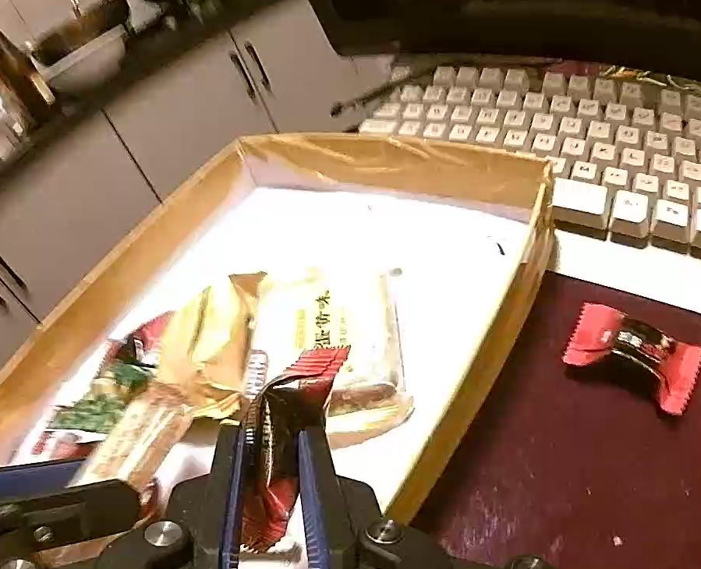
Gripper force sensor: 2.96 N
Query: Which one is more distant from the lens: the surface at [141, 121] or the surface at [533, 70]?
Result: The surface at [141, 121].
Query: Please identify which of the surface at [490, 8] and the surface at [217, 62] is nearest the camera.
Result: The surface at [490, 8].
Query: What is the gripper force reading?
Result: 2.96 N
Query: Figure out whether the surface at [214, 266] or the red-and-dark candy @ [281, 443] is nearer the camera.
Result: The red-and-dark candy @ [281, 443].
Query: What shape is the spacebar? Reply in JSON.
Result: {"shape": "rectangular"}
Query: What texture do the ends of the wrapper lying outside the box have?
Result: The ends of the wrapper are crimped with fine ridges.
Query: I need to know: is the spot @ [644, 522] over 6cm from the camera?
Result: Yep.
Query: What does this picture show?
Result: A gripper holds a wrapped item over an open box of packaged snacks, with a keyboard and another wrapped item nearby.
